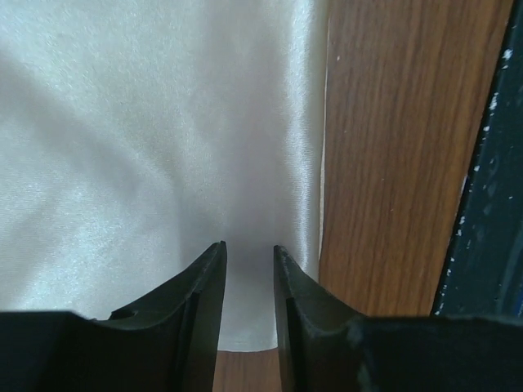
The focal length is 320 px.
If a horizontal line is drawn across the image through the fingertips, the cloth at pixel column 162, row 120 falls above it.
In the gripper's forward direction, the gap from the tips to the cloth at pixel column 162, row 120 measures 4.1 centimeters.
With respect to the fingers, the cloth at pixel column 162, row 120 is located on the left.
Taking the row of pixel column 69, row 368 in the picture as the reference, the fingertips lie above it.
